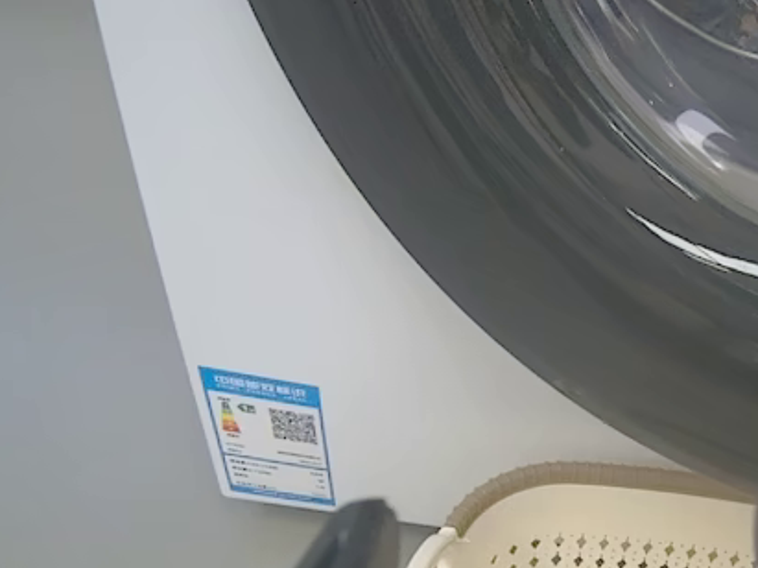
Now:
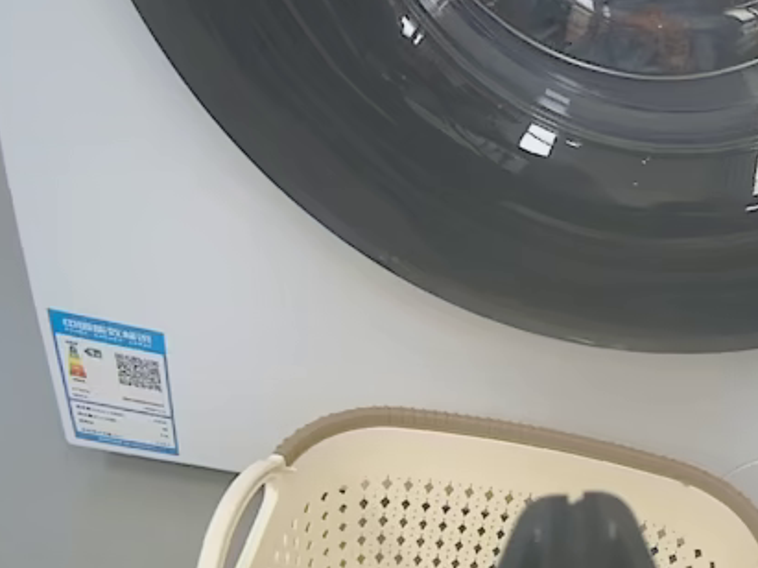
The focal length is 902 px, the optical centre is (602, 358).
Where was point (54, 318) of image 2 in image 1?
[205, 374]
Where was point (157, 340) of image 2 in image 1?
[312, 394]
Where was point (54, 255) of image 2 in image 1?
[200, 310]
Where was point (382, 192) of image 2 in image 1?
[558, 239]
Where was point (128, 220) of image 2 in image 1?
[275, 272]
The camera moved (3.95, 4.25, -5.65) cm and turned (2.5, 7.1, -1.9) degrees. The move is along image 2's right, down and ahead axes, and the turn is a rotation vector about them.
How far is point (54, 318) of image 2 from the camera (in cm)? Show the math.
Match in image 1: (205, 374)
Lens distortion: small
Without the rotation = (205, 374) rotated by (-2.5, -7.1, 1.9) degrees = (61, 400)
Disparity in y = 400 - 318 = 82 px
Pixels from centre = 400 - 358 = 42 px
Depth = (focal length * move down - pixels from centre * move ahead) / disparity = (902 * 4.25 - 42 * (-5.65)) / 82 = (3833.5 - (-237.3)) / 82 = 4070.8 / 82 = 49.6 cm
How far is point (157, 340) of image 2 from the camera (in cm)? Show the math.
Match in image 1: (312, 394)
Lens distortion: small
Without the rotation = (312, 394) rotated by (-2.5, -7.1, 1.9) degrees = (180, 424)
Disparity in y = 424 - 340 = 84 px
Pixels from centre = 424 - 358 = 66 px
Depth = (focal length * move down - pixels from centre * move ahead) / disparity = (902 * 4.25 - 66 * (-5.65)) / 84 = (3833.5 - (-372.9)) / 84 = 4206.4 / 84 = 50.1 cm
